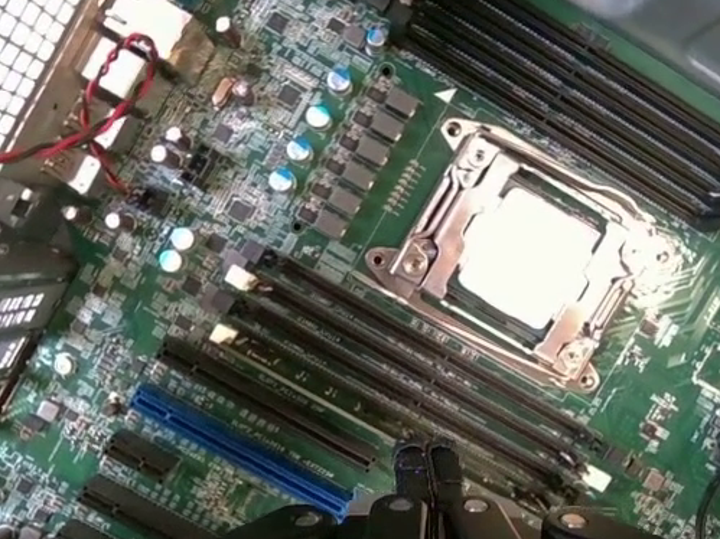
the spot at (77, 538) camera depth: 208 mm
more remote of the spot at (585, 520) and the spot at (452, 402): the spot at (452, 402)
camera-to-spot at (52, 356) distance: 216 mm
distance from camera to the spot at (64, 62): 181 mm
